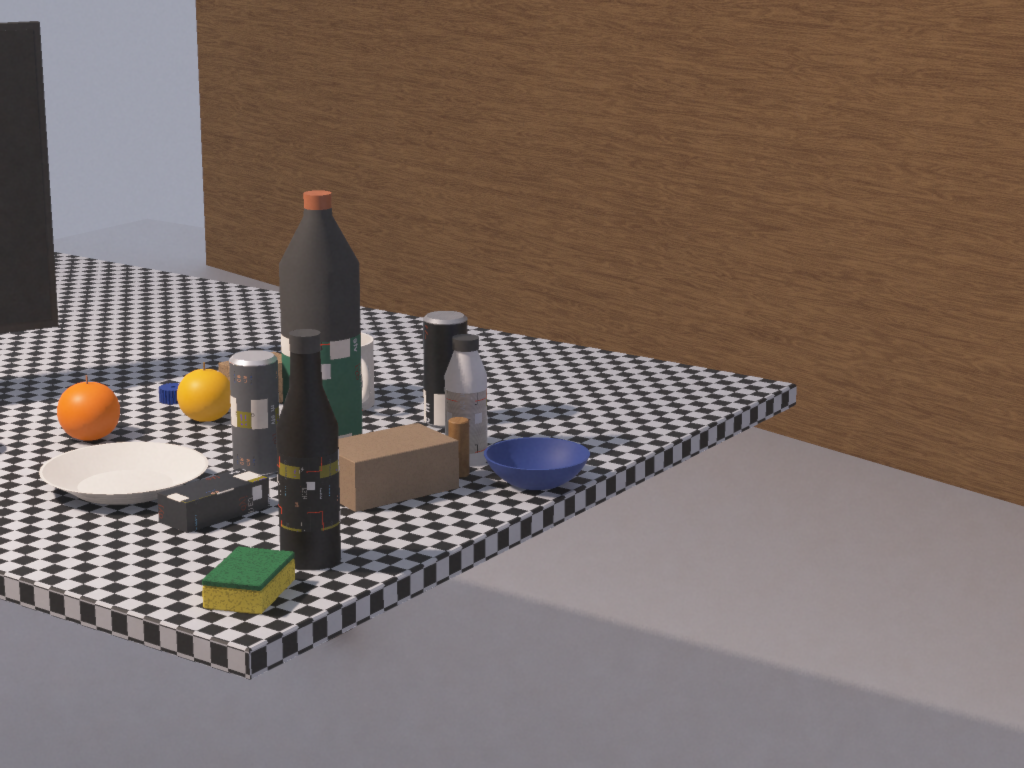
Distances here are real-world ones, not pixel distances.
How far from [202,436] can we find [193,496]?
31.4 cm

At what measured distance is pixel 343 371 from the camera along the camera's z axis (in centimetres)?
219.4

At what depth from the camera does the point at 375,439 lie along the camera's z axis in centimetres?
216.9

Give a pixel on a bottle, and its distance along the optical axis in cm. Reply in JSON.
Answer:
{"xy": [468, 393], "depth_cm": 223.2}

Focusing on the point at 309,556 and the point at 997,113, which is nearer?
the point at 309,556

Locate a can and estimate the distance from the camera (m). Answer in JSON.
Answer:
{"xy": [254, 411], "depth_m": 2.191}

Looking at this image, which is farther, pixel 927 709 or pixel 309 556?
pixel 927 709

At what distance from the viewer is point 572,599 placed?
4.332 metres

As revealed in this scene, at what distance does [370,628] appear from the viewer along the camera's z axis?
4176 mm

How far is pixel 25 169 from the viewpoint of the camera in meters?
2.402

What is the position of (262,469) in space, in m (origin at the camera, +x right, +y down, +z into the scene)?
(-0.276, 0.094, 2.211)

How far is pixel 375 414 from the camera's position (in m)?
2.449

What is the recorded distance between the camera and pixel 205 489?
2.076 m

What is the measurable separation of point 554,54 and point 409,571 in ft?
13.446

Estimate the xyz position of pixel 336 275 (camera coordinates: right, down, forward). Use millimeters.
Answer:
(-189, -117, 2161)

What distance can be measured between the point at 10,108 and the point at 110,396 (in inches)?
14.46

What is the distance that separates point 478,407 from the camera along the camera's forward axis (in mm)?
2241

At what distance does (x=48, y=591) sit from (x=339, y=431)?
0.420 m

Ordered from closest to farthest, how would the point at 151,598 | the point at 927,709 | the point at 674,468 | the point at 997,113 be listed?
the point at 151,598 < the point at 927,709 < the point at 997,113 < the point at 674,468
